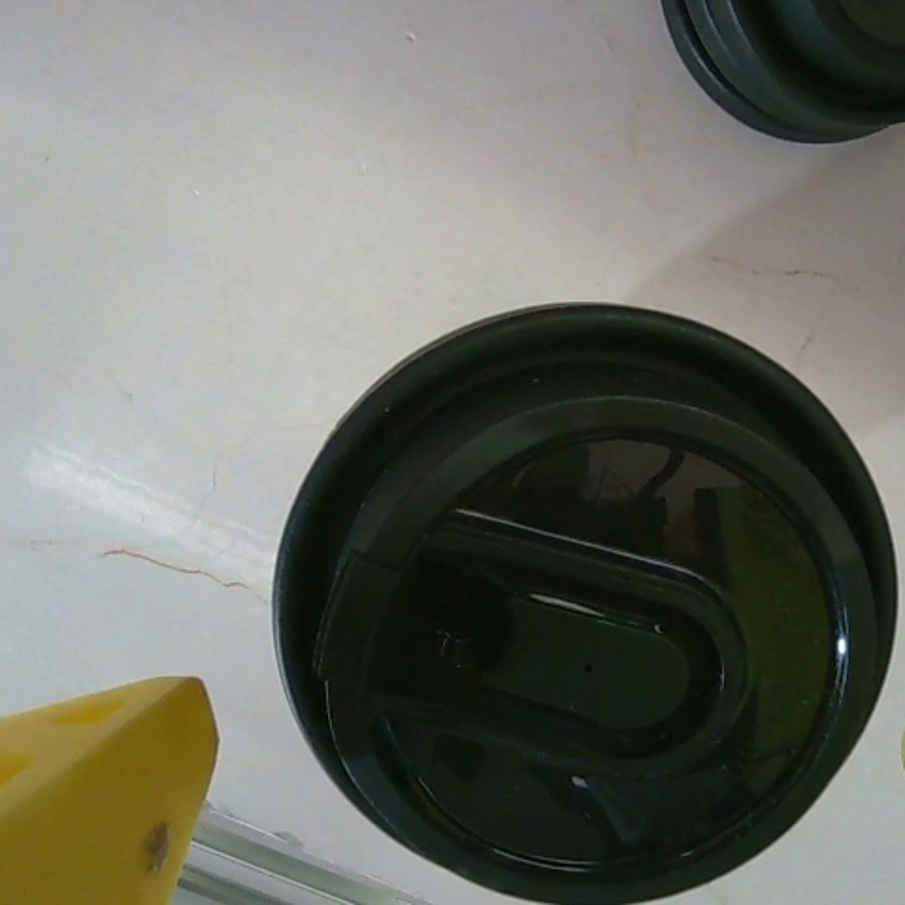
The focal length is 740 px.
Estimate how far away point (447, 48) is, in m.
0.193
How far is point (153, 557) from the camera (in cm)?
21.2
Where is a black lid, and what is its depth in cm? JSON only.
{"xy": [585, 604], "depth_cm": 9.0}
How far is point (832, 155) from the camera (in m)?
0.203
